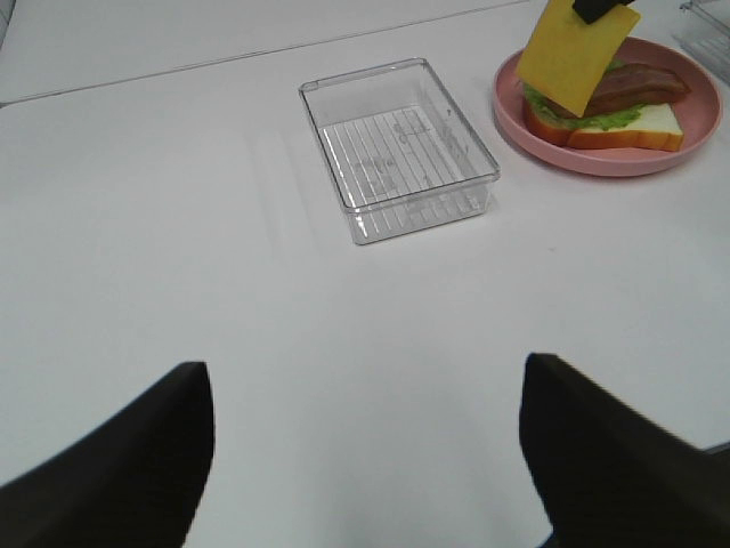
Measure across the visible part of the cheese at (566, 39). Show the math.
True size ≈ 7.1 cm
Edge pixels: (538, 23), (607, 64)
Size in pixels = sqrt((607 - 538)^2 + (64 - 23)^2) = 80 px
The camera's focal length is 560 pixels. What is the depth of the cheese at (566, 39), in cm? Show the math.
Distance = focal length * true size / size in pixels = 560 * 7.1 / 80 = 49.7 cm
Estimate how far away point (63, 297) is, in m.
0.461
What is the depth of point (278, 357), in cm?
41.1
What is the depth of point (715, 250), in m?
0.451
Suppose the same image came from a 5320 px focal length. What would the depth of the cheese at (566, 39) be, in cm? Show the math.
Distance = focal length * true size / size in pixels = 5320 * 7.1 / 80 = 472.1 cm
